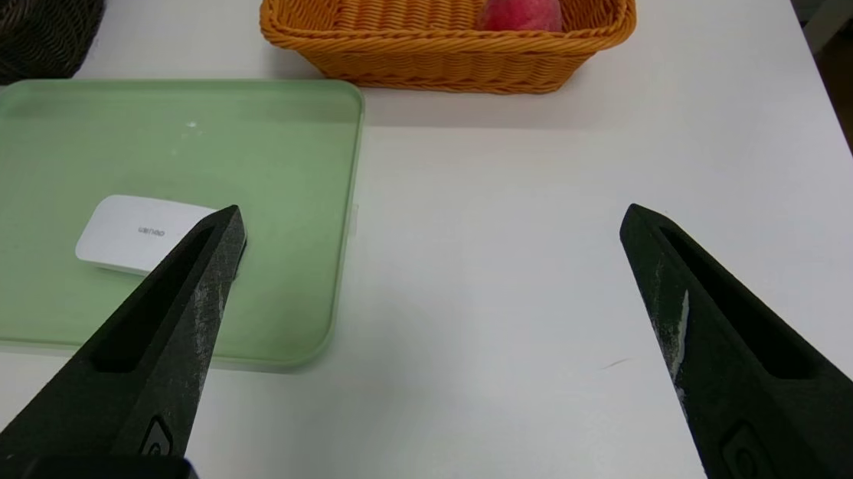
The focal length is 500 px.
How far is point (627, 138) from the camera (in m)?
0.422
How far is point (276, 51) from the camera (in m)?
0.506
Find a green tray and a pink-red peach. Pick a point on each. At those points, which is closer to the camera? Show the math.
Green tray: pixel (8, 155), depth ≈ 47.1 cm
Pink-red peach: pixel (519, 4), depth ≈ 39.2 cm
Depths: 39.2 < 47.1
Answer: pink-red peach
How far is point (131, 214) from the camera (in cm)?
38.9
